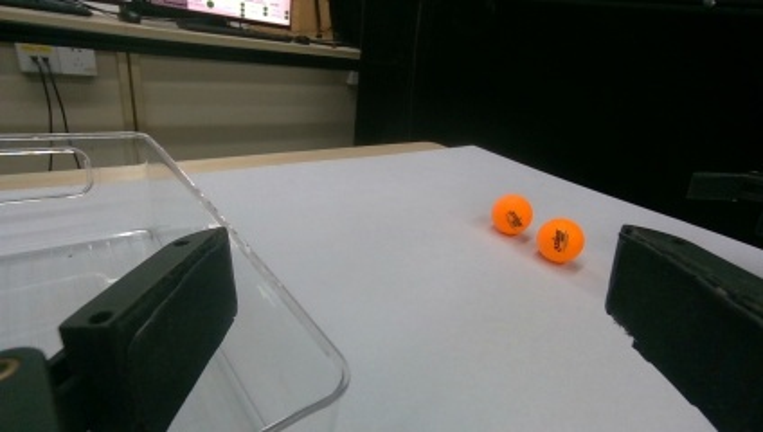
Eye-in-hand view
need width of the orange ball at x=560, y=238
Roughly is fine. 4 centimeters
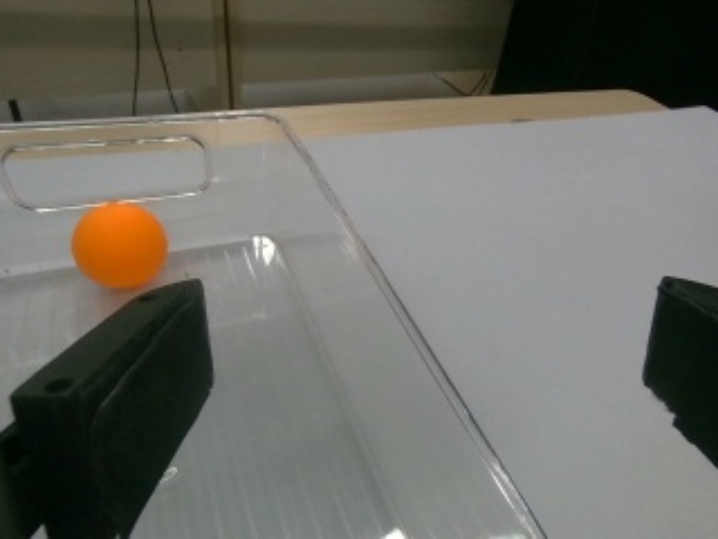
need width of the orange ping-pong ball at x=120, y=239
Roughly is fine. 4 centimeters
